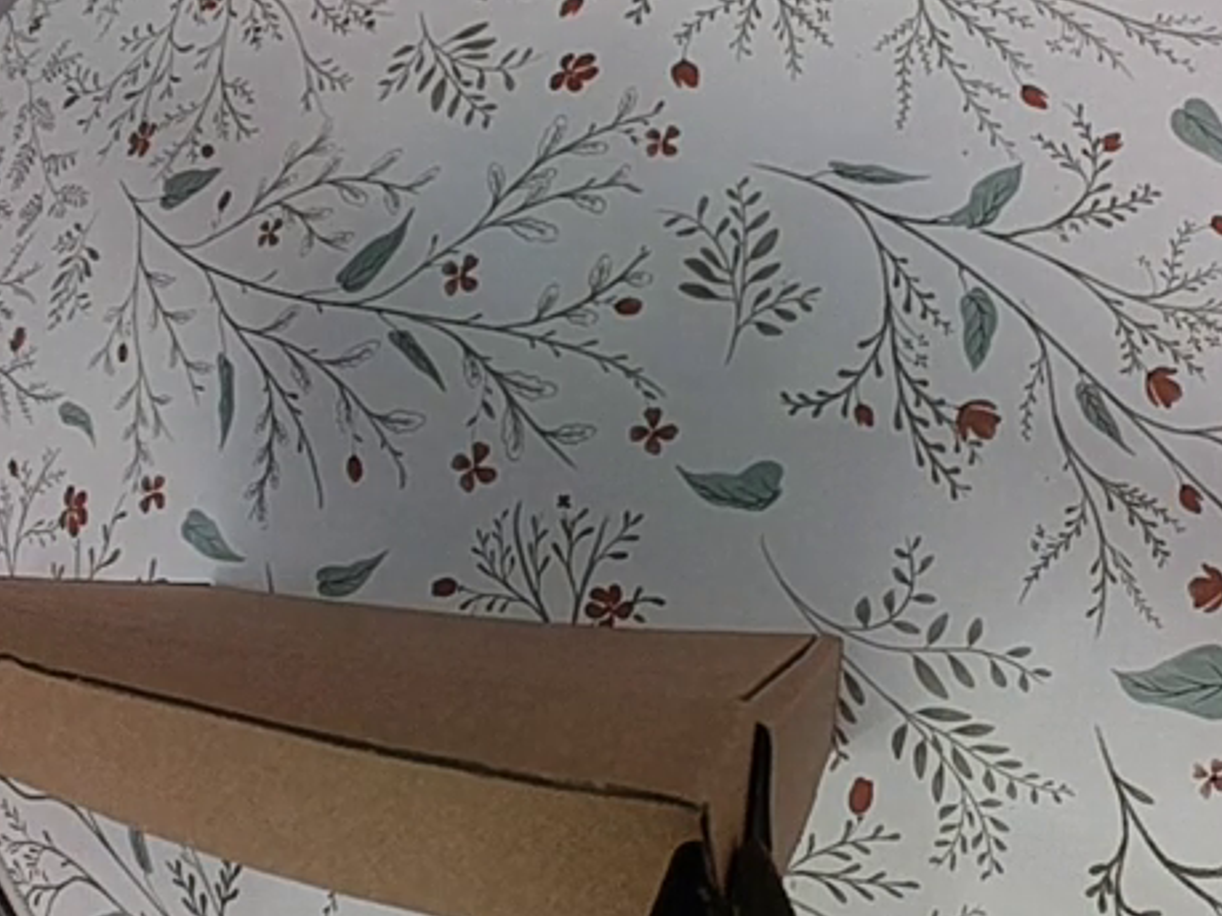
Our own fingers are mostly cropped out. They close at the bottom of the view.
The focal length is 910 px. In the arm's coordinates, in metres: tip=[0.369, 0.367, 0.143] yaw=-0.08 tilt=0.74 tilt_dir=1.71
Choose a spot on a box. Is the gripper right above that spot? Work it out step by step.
Box: at (488, 773)
Where the gripper would land: (822, 762)
Gap right in the image ≈ -0.023 m
Gap up in the image ≈ 0.013 m
Image right, in the arm's axes = (cos(yaw), sin(yaw)) = (cos(-0.08), sin(-0.08)) = (0.997, -0.080)
Image up, in the arm's axes = (-sin(yaw), cos(yaw)) = (0.080, 0.997)
Move = gap right × image right + gap up × image up = -0.023 × (0.997, -0.080) + 0.013 × (0.080, 0.997) = (-0.022, 0.015) m
Goal = tip + move = (0.369, 0.367) + (-0.022, 0.015) = (0.347, 0.382) m
Distance to move = √((-0.022)² + 0.015²) = 0.027 m
Lined up (within 0.02 m)? 0.027 ≥ 0.02, so no
